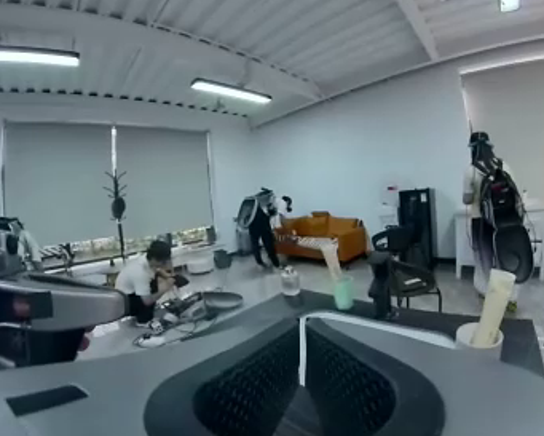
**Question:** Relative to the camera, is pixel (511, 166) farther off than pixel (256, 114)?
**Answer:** nope

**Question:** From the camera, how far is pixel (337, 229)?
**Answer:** Pixel (337, 229) sits about 3.6 m away.

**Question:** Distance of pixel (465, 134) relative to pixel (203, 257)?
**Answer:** The distance is about 4.2 m.

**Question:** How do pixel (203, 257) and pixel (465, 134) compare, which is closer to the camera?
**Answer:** The nearer one is pixel (465, 134).

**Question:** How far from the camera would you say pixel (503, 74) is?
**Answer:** I'd estimate 1.8 m.

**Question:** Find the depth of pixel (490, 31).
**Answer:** Around 1.6 m.

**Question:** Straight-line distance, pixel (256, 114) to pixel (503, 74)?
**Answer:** They're about 4.2 m apart.

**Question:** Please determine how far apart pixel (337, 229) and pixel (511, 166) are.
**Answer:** 2.5 m or so.

